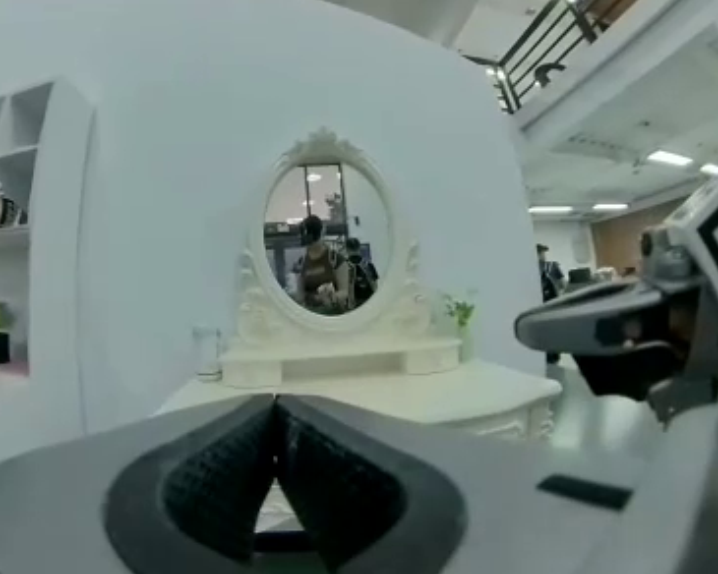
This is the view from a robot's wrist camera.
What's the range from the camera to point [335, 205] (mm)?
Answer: It's about 1046 mm away.
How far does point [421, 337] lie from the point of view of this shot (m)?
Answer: It's about 1.046 m away.
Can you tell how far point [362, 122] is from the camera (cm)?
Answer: It's roughly 107.1 cm from the lens.
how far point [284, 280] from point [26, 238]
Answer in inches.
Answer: I get 37.2 in.
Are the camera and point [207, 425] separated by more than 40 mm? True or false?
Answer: true
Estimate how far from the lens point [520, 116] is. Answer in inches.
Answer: I'd estimate 122.9 in.
